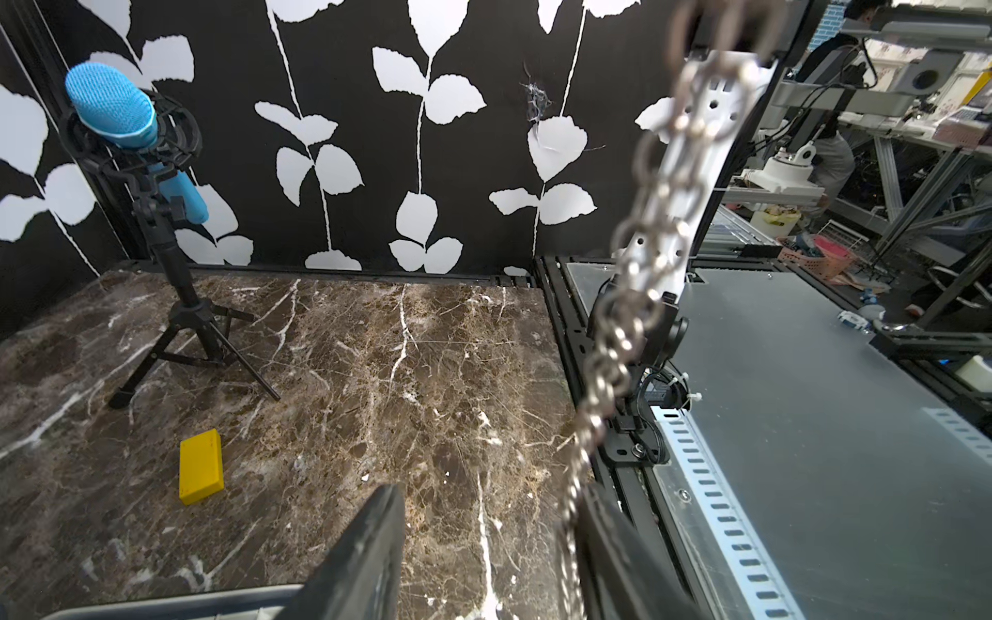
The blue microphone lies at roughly 0.282 metres from the camera.
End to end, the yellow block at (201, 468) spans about 0.059 metres.
